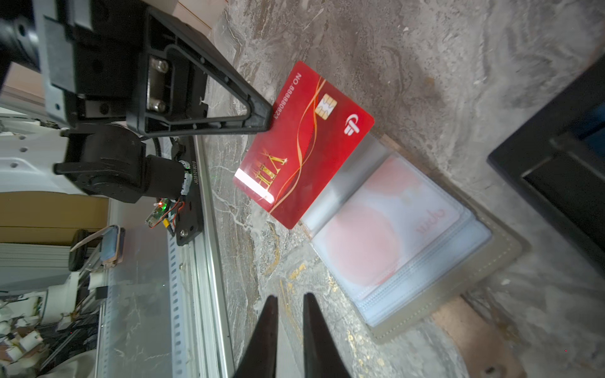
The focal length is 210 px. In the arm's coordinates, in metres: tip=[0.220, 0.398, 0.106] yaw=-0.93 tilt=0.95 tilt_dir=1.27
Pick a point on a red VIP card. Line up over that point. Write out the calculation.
Red VIP card: at (304, 143)
Where the gripper would land: (355, 282)
Error right in the picture ≈ -0.001 m
Error up in the picture ≈ 0.081 m
Picture right, in the arm's axes = (cos(yaw), sin(yaw)) = (cos(-0.93), sin(-0.93)) = (0.598, -0.802)
Picture up, in the arm's axes = (-sin(yaw), cos(yaw)) = (0.802, 0.598)
Move = error right × picture right + error up × picture up = -0.001 × (0.598, -0.802) + 0.081 × (0.802, 0.598) = (0.064, 0.049) m
New position = tip + move = (0.220, 0.398) + (0.064, 0.049) = (0.284, 0.447) m
Distance to move = √(0.064² + 0.049²) = 0.081 m
Lined up before moving (within 0.02 m)? 0.081 ≥ 0.02, so no
